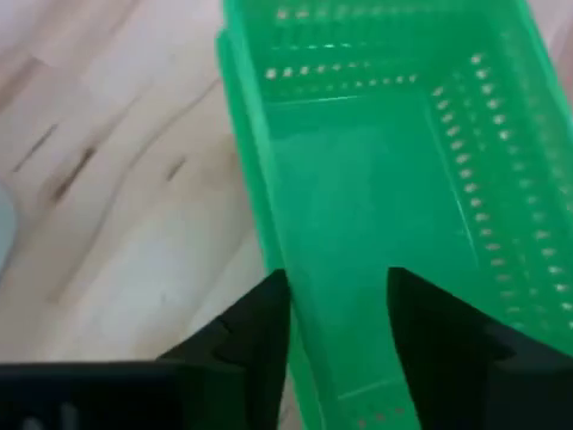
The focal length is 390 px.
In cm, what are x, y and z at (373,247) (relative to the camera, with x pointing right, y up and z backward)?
(3.9, -1.5, -17.3)

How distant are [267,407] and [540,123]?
0.451ft

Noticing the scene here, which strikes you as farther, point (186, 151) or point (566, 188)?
point (186, 151)

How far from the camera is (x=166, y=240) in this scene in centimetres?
17.6

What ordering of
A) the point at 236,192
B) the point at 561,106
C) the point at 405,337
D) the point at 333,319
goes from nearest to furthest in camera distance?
the point at 405,337 → the point at 561,106 → the point at 333,319 → the point at 236,192

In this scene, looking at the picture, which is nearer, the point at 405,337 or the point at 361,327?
the point at 405,337

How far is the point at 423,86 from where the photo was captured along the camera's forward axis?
0.185 meters

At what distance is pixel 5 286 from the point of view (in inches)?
6.47

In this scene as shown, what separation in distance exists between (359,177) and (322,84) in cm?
4.5

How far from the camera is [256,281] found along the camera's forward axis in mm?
176

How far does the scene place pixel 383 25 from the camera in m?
0.148

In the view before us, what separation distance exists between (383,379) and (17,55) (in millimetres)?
225

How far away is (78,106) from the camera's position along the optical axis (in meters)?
0.187

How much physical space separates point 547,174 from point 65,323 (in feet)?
0.658

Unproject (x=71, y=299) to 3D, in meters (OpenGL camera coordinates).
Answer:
(-0.091, -0.036, -0.166)

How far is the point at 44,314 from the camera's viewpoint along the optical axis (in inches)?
6.43

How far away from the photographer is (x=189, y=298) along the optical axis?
0.171 m
